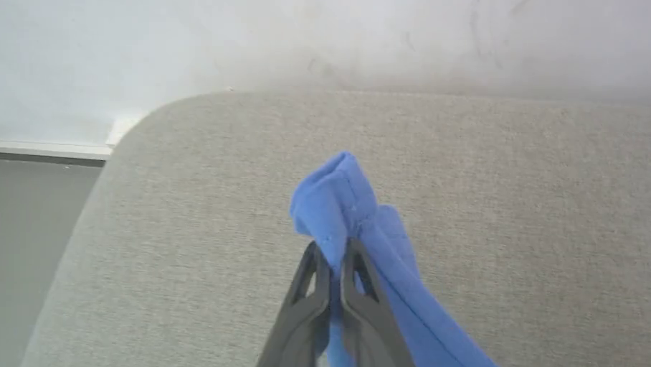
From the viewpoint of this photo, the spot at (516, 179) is 0.213 meters away.
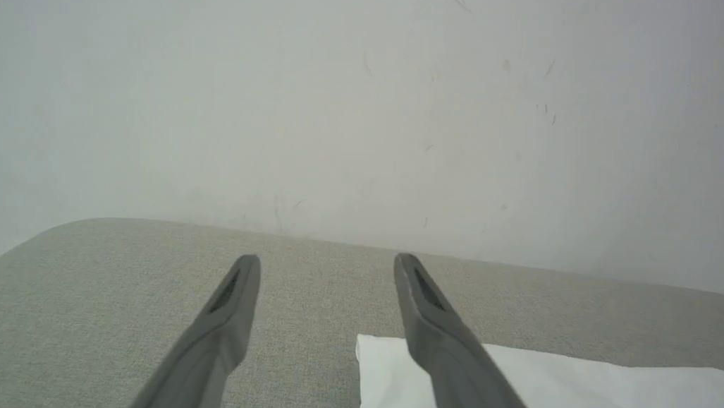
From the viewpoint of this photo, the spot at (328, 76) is 0.519 meters away.
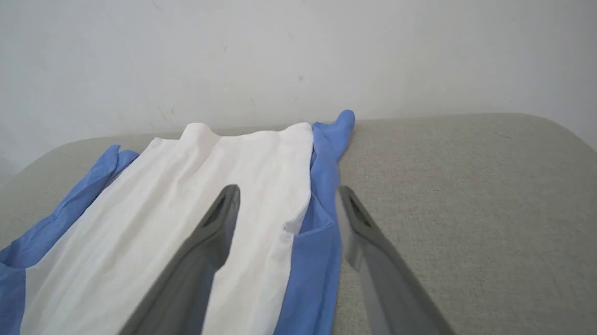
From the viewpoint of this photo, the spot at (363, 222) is 0.094 meters away.
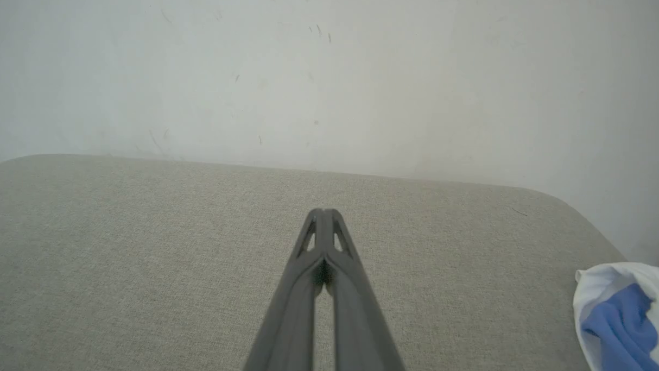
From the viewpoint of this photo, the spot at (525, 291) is 0.260 meters away.
